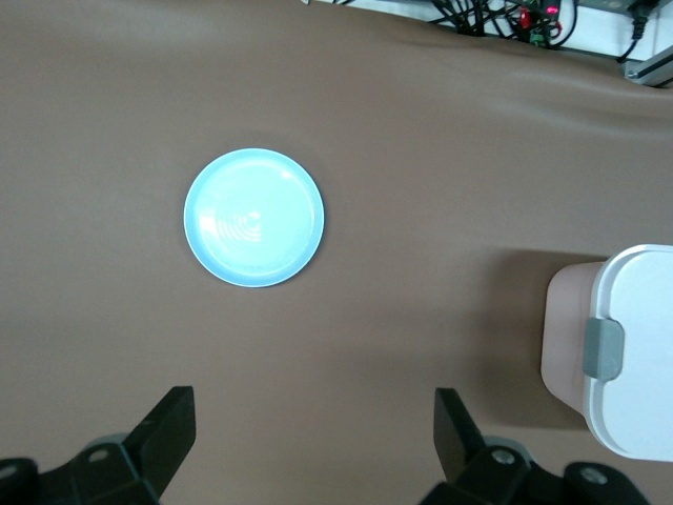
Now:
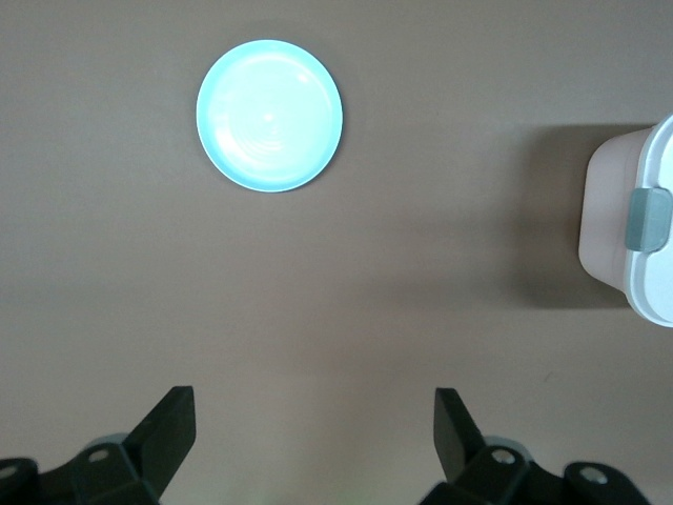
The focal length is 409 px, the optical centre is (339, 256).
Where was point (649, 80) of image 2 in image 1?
[597, 218]
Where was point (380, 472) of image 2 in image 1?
out of view
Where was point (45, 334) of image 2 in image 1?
out of view
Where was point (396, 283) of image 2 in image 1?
[363, 388]
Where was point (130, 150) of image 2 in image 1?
[113, 233]
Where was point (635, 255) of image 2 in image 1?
[593, 381]
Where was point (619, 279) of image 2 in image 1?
[579, 402]
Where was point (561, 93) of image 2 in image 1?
[522, 221]
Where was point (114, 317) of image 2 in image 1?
[59, 402]
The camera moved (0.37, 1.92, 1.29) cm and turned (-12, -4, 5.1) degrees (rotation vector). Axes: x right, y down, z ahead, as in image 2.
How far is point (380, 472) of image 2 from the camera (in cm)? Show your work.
Match in image 1: out of view, so can't triangulate
Estimated depth ≈ 63.4 cm
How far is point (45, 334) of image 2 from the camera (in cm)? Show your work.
Match in image 1: out of view, so can't triangulate
Estimated depth ≈ 58.0 cm
